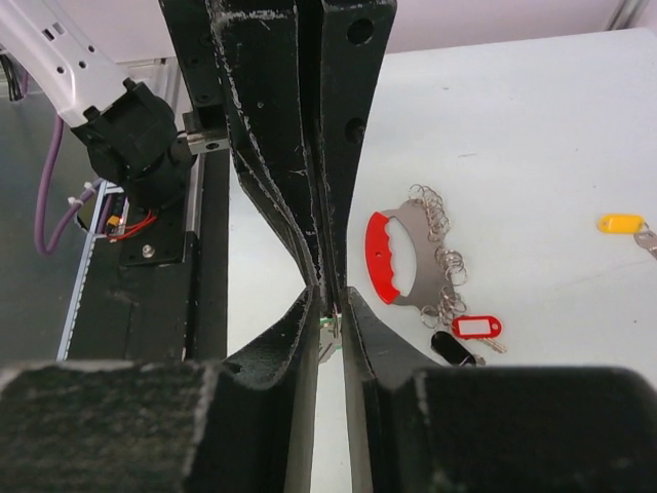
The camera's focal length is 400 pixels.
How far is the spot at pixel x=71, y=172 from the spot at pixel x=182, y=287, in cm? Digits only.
26
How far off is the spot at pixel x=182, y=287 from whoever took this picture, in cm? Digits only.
43
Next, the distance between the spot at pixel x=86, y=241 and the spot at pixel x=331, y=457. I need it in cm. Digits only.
37
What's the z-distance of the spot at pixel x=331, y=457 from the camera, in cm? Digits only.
34
